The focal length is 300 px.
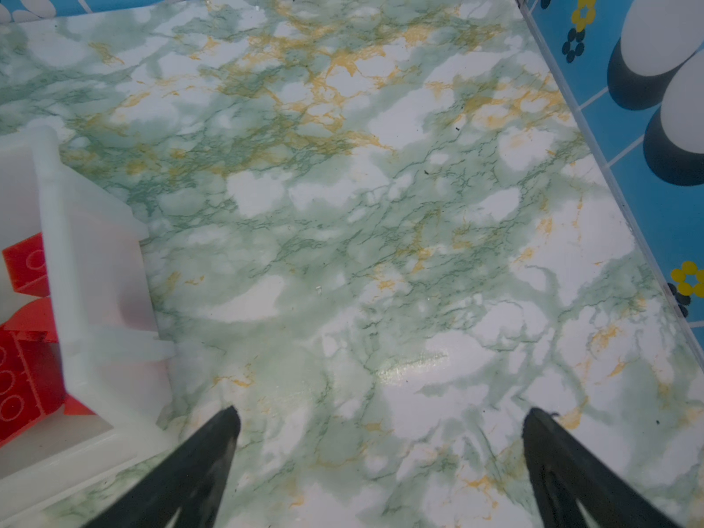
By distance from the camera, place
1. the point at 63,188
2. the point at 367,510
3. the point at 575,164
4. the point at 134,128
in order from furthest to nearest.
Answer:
the point at 134,128 > the point at 575,164 > the point at 367,510 > the point at 63,188

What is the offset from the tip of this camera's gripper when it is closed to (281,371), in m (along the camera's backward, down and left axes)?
(-0.122, 0.023, 0.056)

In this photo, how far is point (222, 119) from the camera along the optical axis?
27.4cm

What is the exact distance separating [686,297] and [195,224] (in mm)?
442

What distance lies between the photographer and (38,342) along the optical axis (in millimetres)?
213

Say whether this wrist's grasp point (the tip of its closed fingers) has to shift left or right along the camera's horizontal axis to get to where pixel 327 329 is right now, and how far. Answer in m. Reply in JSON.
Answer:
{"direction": "left", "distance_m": 0.024}

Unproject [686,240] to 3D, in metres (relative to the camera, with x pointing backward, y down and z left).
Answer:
(-0.244, -0.021, -0.307)

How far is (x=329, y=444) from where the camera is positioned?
20.4 cm

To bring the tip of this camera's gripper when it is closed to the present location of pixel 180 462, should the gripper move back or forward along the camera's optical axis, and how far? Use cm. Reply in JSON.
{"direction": "back", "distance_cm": 2.2}

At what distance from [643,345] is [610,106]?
0.772 ft

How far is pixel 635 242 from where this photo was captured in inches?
9.13

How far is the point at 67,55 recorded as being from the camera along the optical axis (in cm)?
29.7

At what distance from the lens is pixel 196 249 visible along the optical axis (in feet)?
0.798

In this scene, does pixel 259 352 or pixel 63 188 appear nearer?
pixel 63 188

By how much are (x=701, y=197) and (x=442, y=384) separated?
0.899 feet

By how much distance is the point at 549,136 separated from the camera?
0.261 meters

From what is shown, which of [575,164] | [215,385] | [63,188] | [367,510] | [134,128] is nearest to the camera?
[63,188]

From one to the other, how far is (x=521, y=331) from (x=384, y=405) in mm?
116

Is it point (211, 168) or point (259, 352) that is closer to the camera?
point (259, 352)

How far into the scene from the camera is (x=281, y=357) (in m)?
0.220

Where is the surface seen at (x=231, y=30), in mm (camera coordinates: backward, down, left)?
(-302, -219, 118)

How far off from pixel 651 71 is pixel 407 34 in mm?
231

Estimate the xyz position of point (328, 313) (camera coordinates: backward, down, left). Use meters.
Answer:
(-0.226, 0.035, 0.016)

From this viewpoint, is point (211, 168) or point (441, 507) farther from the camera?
point (211, 168)

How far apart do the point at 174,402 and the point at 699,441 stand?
37.2 centimetres

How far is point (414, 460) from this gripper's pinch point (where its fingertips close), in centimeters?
13.3

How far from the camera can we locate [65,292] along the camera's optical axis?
6.13 inches
